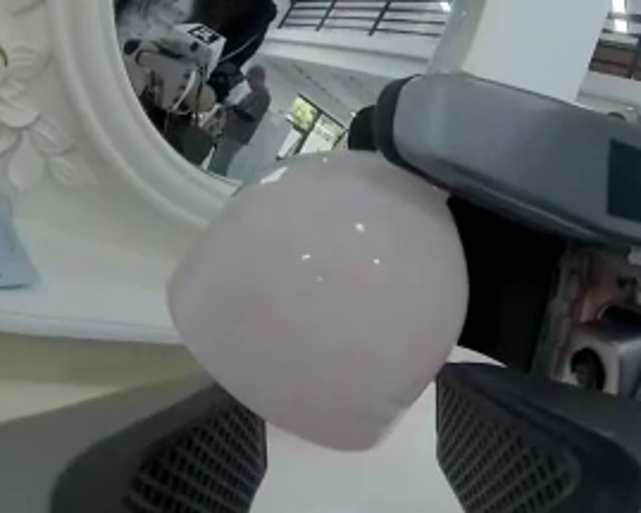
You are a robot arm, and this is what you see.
Comparing how far the spot at (575, 46) and the spot at (241, 308) are from the camera, the farther is the spot at (575, 46).
The range from the camera to the spot at (613, 218) is 7.1 centimetres.
The z-distance from the camera to the spot at (420, 204) is 9.0 centimetres.
Along the camera's viewing axis, the spot at (330, 320) is 7.8 centimetres out.
Straight-line distance, the spot at (613, 218) to the spot at (330, 320): 7.3 centimetres.
Seen from the camera, the spot at (544, 308) lies at a depth of 12.1 centimetres.
The z-distance from the camera to the spot at (384, 204) is 8.3 centimetres.
